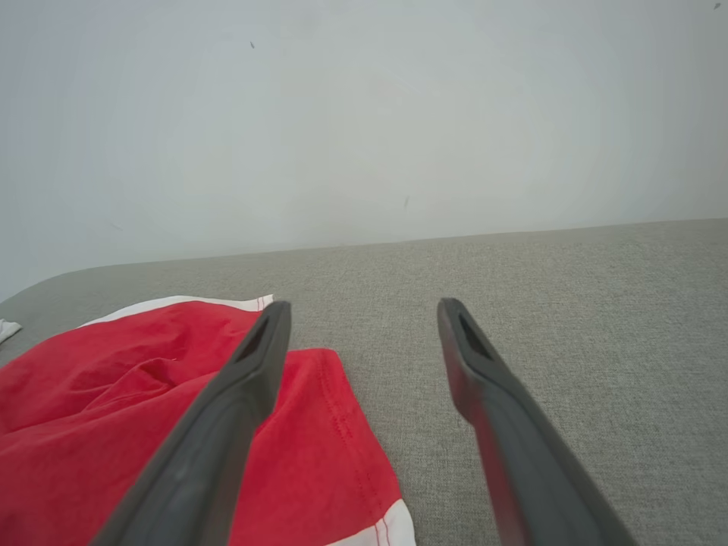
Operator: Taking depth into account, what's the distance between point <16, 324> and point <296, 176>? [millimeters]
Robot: 383 millimeters
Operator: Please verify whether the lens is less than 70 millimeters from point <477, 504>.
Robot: no
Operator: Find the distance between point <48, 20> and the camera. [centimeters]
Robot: 53.9 centimeters
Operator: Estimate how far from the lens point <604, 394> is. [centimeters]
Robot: 20.1 centimeters
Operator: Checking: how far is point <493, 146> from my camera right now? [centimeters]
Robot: 49.7 centimeters
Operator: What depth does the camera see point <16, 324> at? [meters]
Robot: 0.401 meters
